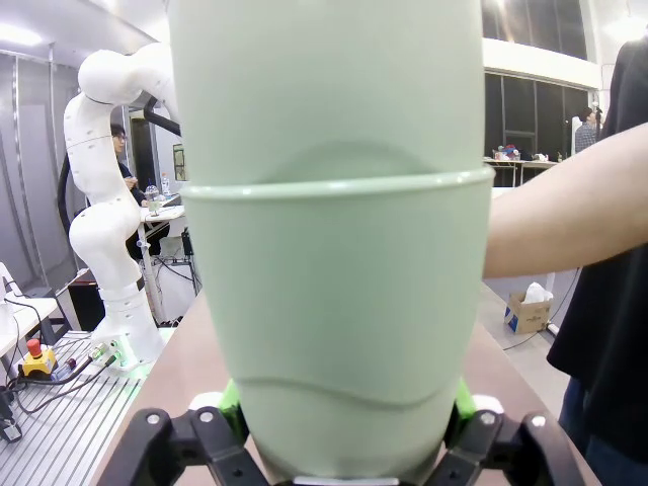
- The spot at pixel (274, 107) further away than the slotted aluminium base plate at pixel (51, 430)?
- Nope.
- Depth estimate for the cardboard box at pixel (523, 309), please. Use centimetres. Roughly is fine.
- ~216 centimetres.
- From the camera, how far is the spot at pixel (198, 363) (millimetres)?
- ~583 millimetres.
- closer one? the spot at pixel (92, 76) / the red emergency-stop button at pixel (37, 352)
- The spot at pixel (92, 76).
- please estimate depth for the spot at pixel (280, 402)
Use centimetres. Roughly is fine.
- ~8 centimetres.
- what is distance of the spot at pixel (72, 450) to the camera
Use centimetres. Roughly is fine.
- ~51 centimetres.
